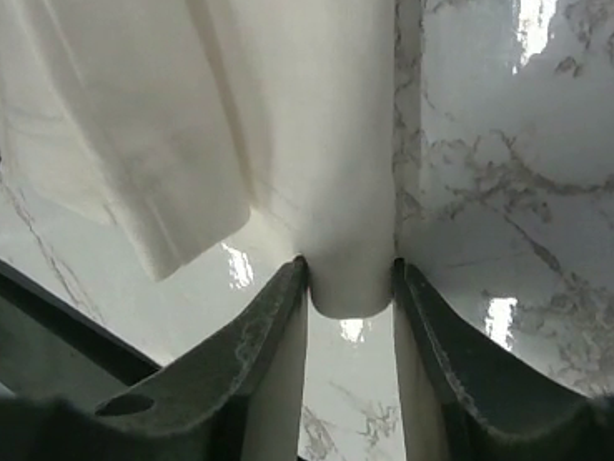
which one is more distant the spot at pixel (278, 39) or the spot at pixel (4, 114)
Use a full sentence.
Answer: In this photo, of the spot at pixel (278, 39) and the spot at pixel (4, 114), the more distant one is the spot at pixel (4, 114).
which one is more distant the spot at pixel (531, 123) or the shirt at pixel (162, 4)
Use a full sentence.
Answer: In this photo, of the spot at pixel (531, 123) and the shirt at pixel (162, 4), the more distant one is the shirt at pixel (162, 4).
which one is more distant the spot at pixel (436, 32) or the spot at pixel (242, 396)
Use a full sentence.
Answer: In this photo, of the spot at pixel (436, 32) and the spot at pixel (242, 396), the more distant one is the spot at pixel (436, 32).
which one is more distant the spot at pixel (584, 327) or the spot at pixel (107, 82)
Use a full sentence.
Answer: In this photo, of the spot at pixel (584, 327) and the spot at pixel (107, 82), the more distant one is the spot at pixel (107, 82).
